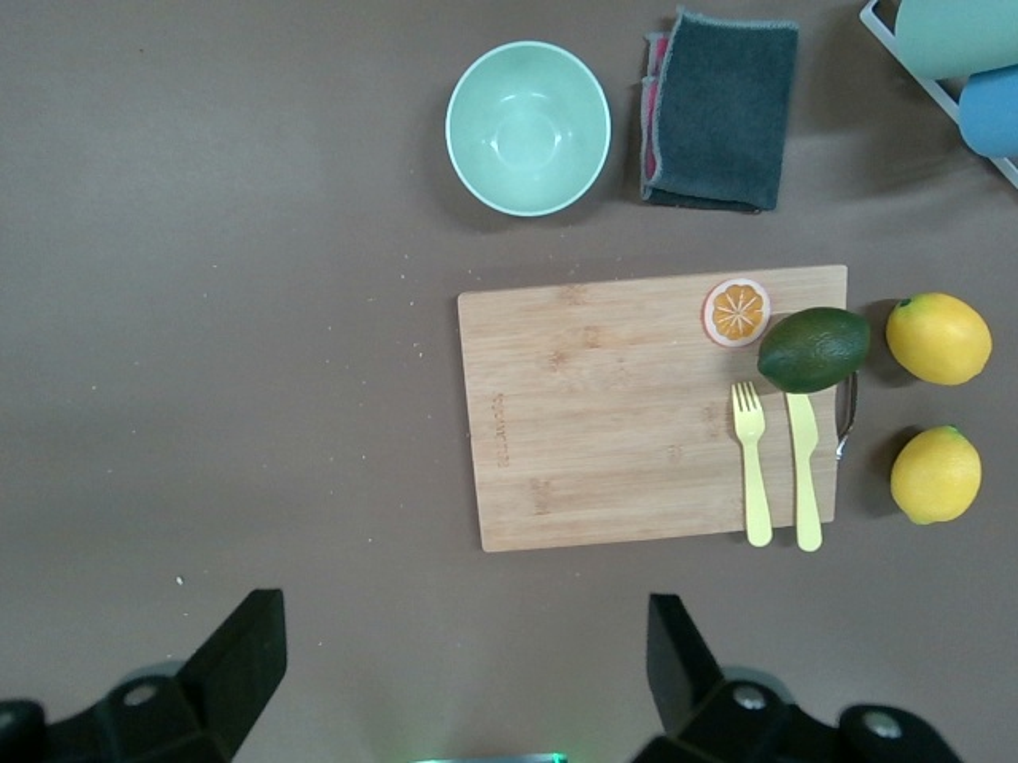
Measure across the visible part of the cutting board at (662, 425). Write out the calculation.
Real size ≈ 23.9 cm
Opposite edges: (651, 279), (671, 536)
Apparent size = √((671 − 651)² + (536 − 279)²) = 258 px
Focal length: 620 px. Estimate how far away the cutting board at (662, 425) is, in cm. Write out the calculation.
Depth = focal length × real size ÷ apparent size = 620 × 23.9 ÷ 258 = 57.4 cm
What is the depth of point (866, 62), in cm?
49.1
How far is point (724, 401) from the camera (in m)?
0.54
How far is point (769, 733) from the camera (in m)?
0.10
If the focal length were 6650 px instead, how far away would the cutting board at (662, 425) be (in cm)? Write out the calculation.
Depth = focal length × real size ÷ apparent size = 6650 × 23.9 ÷ 258 = 616.0 cm
